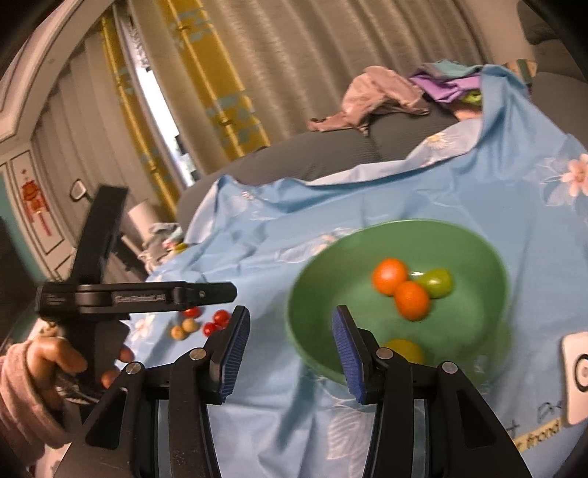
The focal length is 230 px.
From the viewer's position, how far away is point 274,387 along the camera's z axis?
180 millimetres

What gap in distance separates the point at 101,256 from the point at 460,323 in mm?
313

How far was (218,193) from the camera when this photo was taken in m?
0.71

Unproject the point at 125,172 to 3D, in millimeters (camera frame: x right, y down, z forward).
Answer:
(-1138, -473, 1179)

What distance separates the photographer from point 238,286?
419 millimetres

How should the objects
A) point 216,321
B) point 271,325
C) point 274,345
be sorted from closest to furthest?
point 274,345, point 271,325, point 216,321

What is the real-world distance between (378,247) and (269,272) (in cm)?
20.8

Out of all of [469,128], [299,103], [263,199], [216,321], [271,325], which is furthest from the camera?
[299,103]

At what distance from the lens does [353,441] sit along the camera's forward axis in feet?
0.41

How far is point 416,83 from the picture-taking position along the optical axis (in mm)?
495

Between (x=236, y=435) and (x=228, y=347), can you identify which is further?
(x=236, y=435)

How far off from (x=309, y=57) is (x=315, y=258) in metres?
1.02

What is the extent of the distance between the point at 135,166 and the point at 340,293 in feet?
5.00

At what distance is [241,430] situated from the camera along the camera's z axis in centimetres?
15.5

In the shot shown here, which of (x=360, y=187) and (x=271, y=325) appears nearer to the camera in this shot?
(x=271, y=325)

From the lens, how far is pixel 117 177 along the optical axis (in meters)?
1.19

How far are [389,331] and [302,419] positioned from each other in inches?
4.97

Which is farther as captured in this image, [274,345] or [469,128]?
[469,128]

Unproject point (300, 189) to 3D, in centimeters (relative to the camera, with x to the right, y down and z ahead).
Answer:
(1.7, -13.8, 62.5)

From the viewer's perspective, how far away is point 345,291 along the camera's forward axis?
10.60 inches

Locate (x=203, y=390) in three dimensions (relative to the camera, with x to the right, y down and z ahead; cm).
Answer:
(-3.0, 4.9, 5.8)

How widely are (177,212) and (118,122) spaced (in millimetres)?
970

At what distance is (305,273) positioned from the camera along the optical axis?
0.785ft
